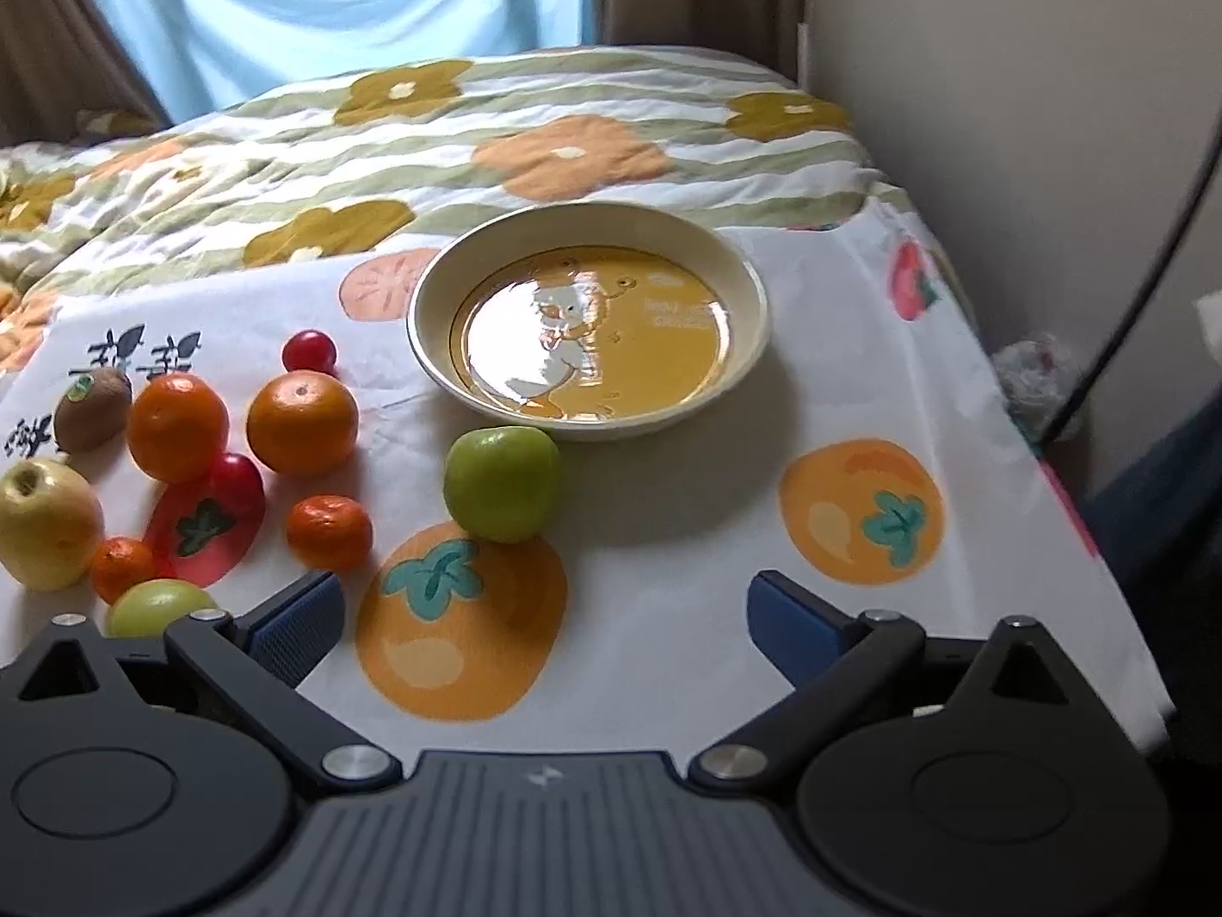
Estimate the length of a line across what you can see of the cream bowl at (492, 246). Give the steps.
Physical size ≈ 19.6 cm
Edges: (406, 321), (769, 321)
Size in the image = 769 - 406 = 363 px
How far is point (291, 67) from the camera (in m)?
1.438
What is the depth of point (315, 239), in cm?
82.1
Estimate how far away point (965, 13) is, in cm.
67.6
